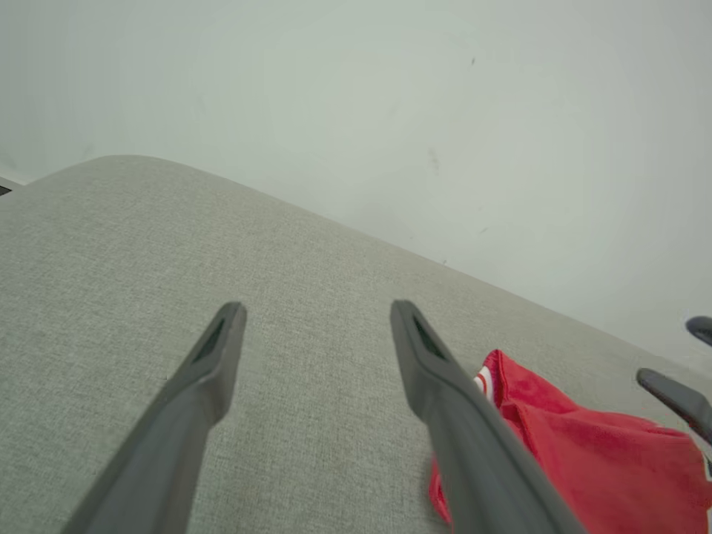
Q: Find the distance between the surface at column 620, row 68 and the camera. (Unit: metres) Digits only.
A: 0.646
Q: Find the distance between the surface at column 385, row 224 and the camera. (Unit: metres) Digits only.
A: 0.751
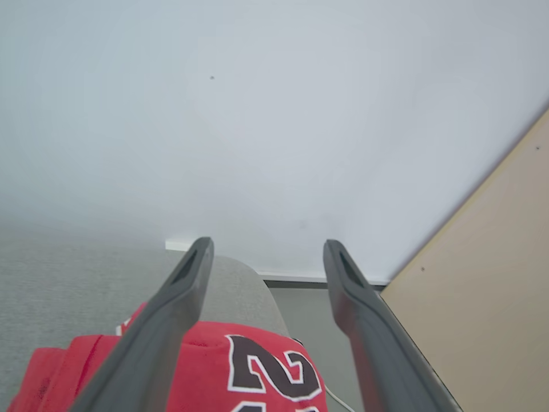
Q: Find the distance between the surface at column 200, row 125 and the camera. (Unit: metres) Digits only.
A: 0.520
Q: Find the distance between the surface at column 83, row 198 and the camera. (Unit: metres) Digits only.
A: 0.529
